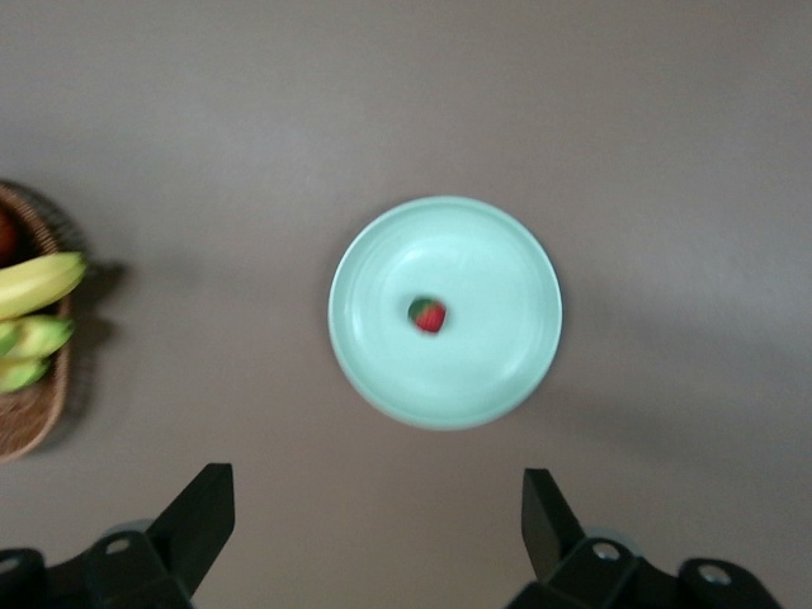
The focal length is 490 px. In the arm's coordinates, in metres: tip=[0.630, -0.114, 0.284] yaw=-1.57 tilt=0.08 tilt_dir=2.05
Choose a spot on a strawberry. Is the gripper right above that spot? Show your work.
Strawberry: at (426, 311)
Spot straight below the gripper: (422, 338)
Error right in the image ≈ 0.005 m
Error up in the image ≈ 0.027 m
Image right, in the arm's axes = (cos(yaw), sin(yaw)) = (cos(-1.57), sin(-1.57)) = (0.001, -1.000)
Image up, in the arm's axes = (-sin(yaw), cos(yaw)) = (1.000, 0.001)
Move = error right * image right + error up * image up = 0.005 * (0.001, -1.000) + 0.027 * (1.000, 0.001) = (0.027, -0.005) m
New position = tip + move = (0.630, -0.114) + (0.027, -0.005) = (0.657, -0.119) m
Distance to move = sqrt(0.027^2 + (-0.005)^2) = 0.027 m
Lined up (within 0.02 m)? 0.027 >= 0.02, so no
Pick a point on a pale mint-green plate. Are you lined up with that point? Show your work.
Pale mint-green plate: at (454, 250)
Spot straight below the gripper: (422, 338)
Error right in the image ≈ 0.029 m
Error up in the image ≈ 0.079 m
Image right, in the arm's axes = (cos(yaw), sin(yaw)) = (cos(-1.57), sin(-1.57)) = (0.001, -1.000)
Image up, in the arm's axes = (-sin(yaw), cos(yaw)) = (1.000, 0.001)
Move = error right * image right + error up * image up = 0.029 * (0.001, -1.000) + 0.079 * (1.000, 0.001) = (0.079, -0.029) m
New position = tip + move = (0.630, -0.114) + (0.079, -0.029) = (0.709, -0.143) m
Distance to move = sqrt(0.079^2 + (-0.029)^2) = 0.084 m
Lined up (within 0.02 m)? 0.084 >= 0.02, so no
